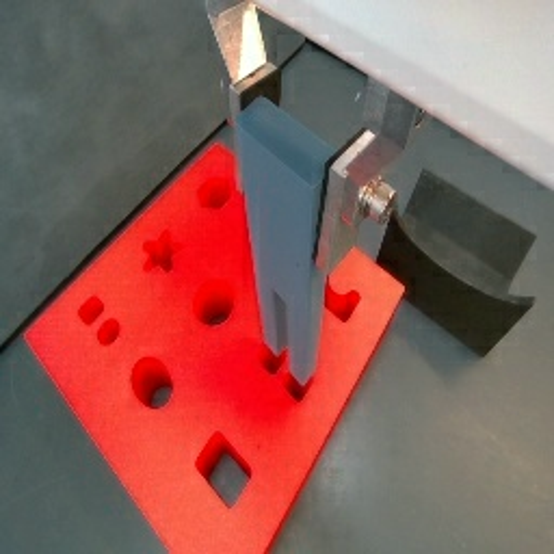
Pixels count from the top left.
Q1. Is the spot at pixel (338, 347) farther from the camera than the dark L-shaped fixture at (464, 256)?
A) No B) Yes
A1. A) No

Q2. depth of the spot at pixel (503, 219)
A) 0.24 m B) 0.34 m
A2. B) 0.34 m

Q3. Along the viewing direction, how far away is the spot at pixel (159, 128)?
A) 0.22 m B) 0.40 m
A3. B) 0.40 m

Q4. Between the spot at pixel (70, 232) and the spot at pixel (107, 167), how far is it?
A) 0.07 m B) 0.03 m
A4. A) 0.07 m

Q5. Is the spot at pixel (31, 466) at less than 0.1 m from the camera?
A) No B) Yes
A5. A) No

